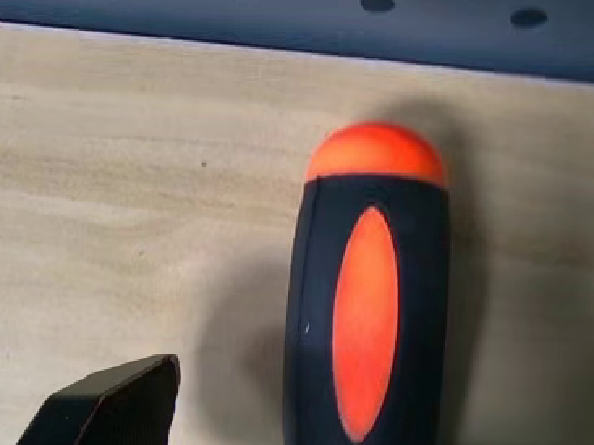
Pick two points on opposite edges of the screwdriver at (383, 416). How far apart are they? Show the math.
Physical size ≈ 2.4 cm
Edge pixels: (283, 409), (438, 420)
Size in the image = sqrt((438 - 283)^2 + (420 - 409)^2) = 155 px
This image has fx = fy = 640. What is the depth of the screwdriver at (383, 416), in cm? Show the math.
Depth = focal length * physical size / size in the image = 640 * 2.4 / 155 = 9.9 cm
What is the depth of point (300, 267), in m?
0.099
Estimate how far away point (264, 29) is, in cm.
12.6
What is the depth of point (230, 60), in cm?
12.7
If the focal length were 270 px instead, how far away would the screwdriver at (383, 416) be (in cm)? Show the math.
Depth = focal length * physical size / size in the image = 270 * 2.4 / 155 = 4.2 cm
